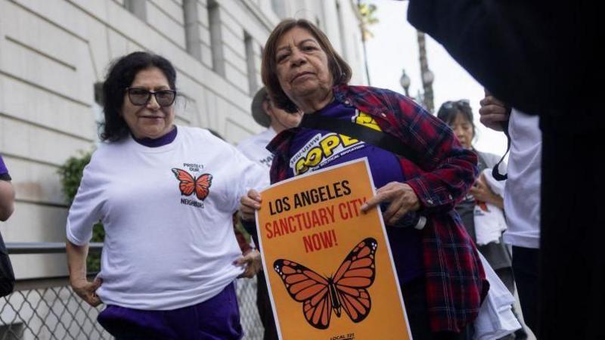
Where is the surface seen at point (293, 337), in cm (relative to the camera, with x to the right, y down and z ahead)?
(-3, 61, 250)

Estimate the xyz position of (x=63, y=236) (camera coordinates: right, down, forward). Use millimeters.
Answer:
(-3155, 882, 9055)

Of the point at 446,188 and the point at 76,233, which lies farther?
the point at 76,233

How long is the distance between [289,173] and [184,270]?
73 centimetres

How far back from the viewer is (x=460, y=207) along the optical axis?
16.5 ft

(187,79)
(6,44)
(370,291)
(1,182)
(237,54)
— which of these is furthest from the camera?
(237,54)

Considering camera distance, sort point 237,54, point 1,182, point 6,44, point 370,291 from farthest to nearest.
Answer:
point 237,54 → point 6,44 → point 1,182 → point 370,291

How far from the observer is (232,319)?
10.9 ft

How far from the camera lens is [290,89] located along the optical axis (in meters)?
2.97

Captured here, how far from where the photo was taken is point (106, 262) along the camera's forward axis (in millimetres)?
3336

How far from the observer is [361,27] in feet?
147

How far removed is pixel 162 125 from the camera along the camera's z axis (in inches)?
138

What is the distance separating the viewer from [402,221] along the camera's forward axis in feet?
8.04

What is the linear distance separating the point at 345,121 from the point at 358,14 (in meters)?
44.7

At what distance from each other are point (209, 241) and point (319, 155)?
0.88 metres

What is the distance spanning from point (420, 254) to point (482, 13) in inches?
61.0

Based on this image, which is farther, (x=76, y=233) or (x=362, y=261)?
(x=76, y=233)

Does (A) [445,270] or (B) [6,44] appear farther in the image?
(B) [6,44]

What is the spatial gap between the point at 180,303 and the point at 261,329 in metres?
3.99

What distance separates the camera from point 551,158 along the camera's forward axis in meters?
1.09

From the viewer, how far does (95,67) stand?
10.4m

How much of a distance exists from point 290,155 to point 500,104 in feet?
2.88

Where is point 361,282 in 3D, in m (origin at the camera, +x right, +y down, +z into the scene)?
(0.21, 0.39, 2.41)
